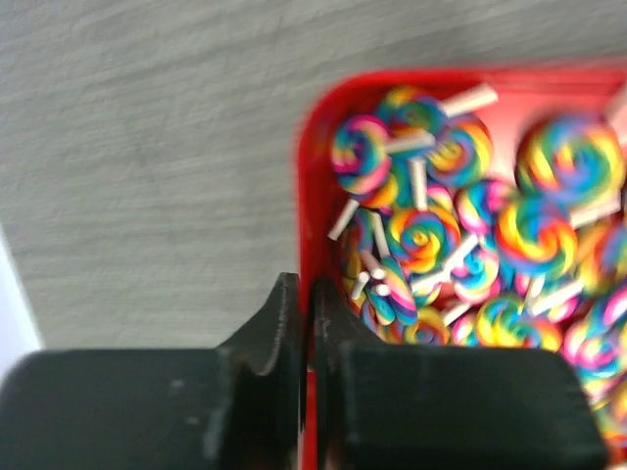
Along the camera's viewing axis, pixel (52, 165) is 199 mm out.
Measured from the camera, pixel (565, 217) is 128 mm away.
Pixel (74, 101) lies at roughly 183 mm from the camera.
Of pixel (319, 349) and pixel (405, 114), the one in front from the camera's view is pixel (319, 349).
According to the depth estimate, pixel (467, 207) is 137 mm from the camera.
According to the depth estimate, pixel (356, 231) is 153 mm from the camera.
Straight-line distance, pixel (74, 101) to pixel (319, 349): 180 mm.
